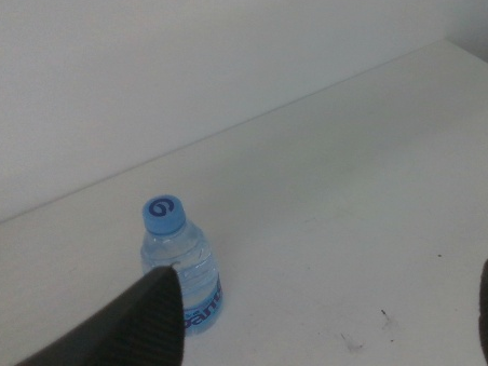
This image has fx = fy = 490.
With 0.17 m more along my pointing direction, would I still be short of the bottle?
Yes.
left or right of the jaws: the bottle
I'd say left.
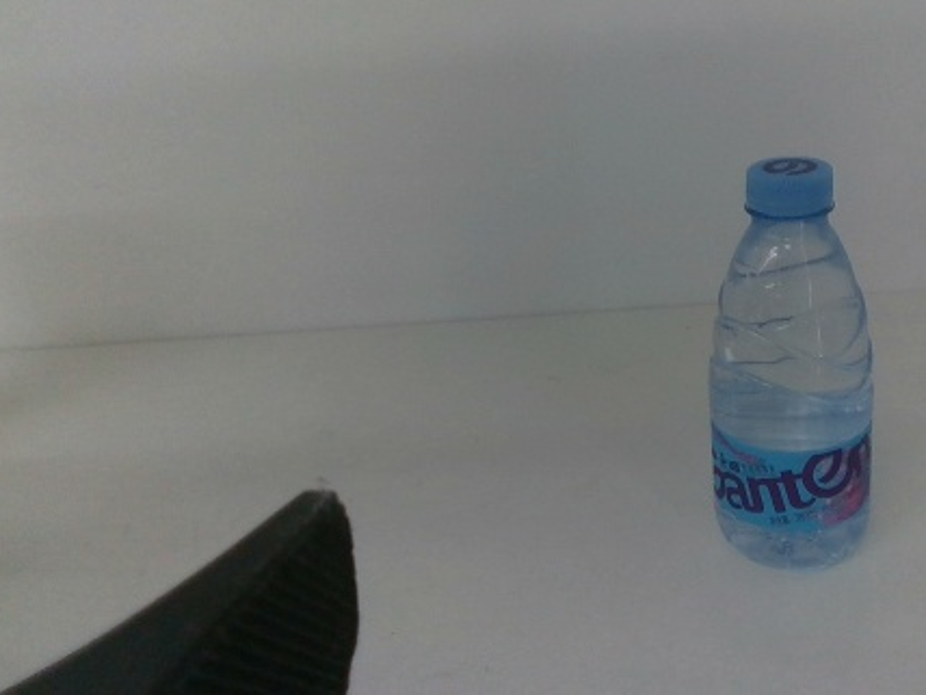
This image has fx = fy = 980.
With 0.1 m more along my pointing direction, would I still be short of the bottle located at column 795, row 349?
Yes.
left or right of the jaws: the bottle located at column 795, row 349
I'd say right.
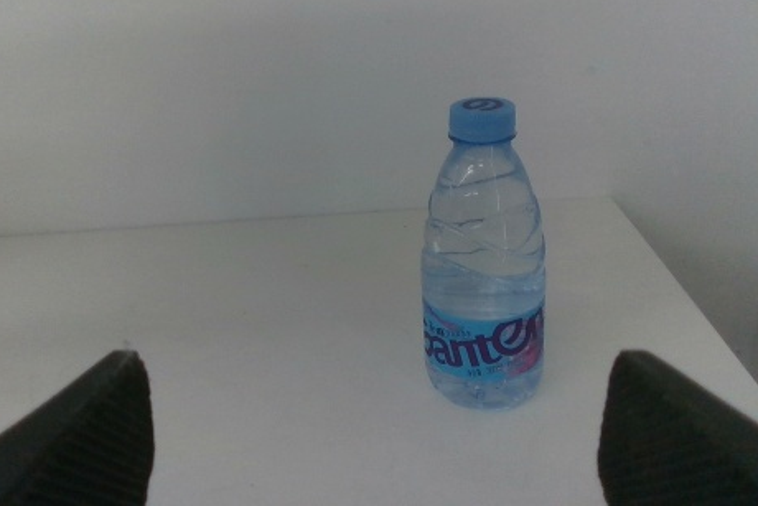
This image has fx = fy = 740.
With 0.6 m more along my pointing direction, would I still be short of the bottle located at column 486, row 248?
No.
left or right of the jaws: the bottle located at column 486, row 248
I'd say right.
